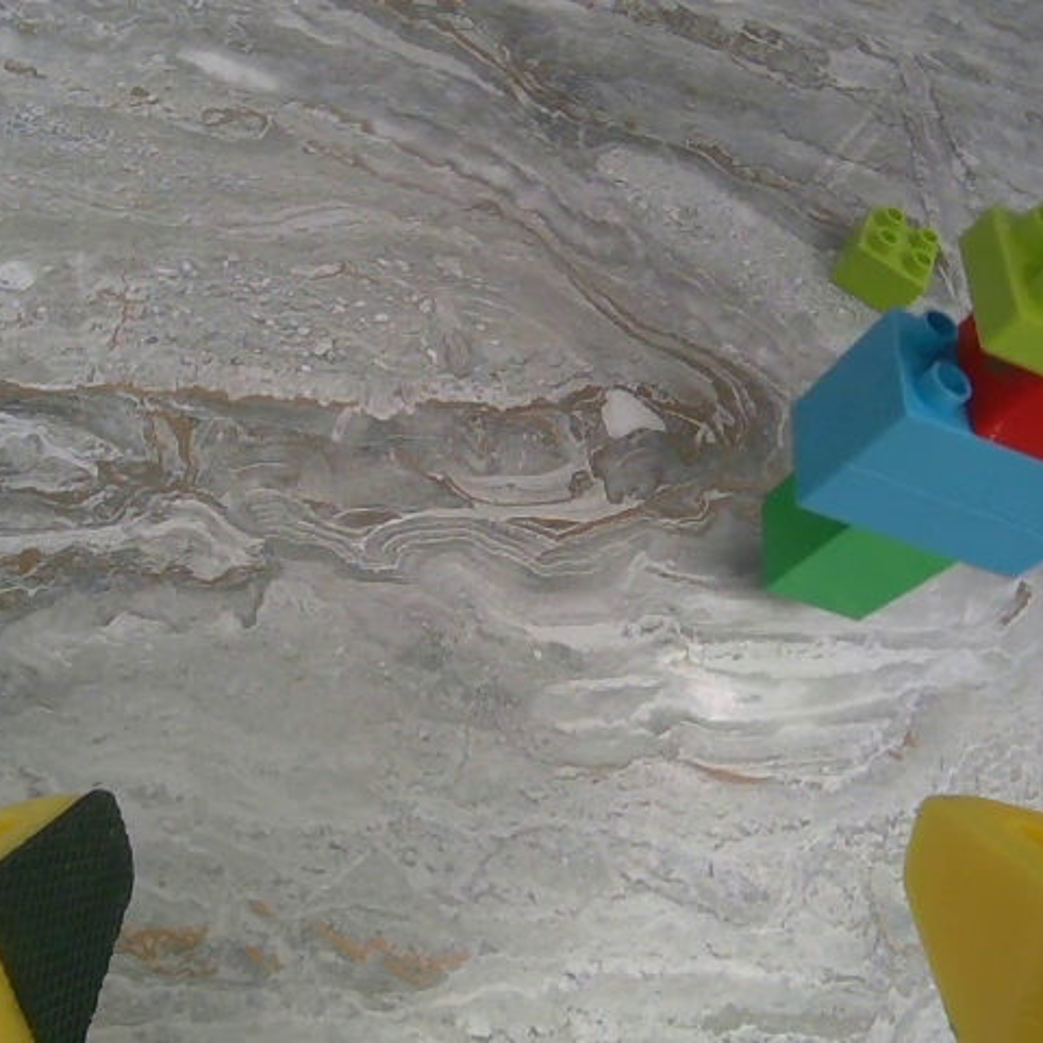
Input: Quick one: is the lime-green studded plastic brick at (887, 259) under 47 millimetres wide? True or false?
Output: True
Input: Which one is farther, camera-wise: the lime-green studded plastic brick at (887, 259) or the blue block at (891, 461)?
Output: The lime-green studded plastic brick
